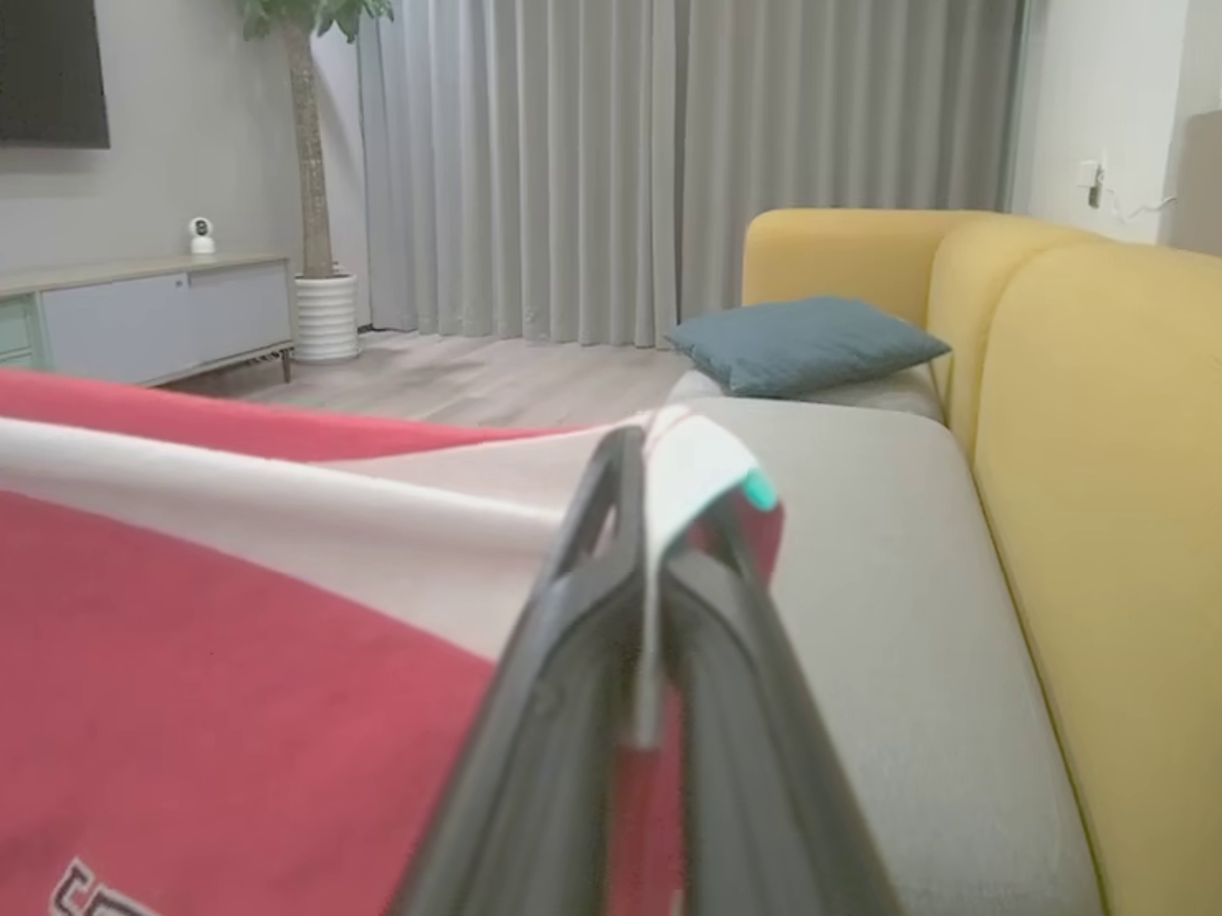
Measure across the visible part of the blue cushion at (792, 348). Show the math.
Physical size ≈ 48.5 cm
Opposite edges: (694, 361), (926, 332)
Apparent size = √((926 - 694)² + (361 - 332)²) = 234 px
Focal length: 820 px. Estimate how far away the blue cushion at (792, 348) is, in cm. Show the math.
Depth = focal length × physical size / apparent size = 820 × 48.5 / 234 = 170.0 cm
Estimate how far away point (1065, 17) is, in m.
2.496
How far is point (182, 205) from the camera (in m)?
3.062
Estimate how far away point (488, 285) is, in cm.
412.3
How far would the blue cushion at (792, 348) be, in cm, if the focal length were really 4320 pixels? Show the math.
Depth = focal length × physical size / apparent size = 4320 × 48.5 / 234 = 895.4 cm
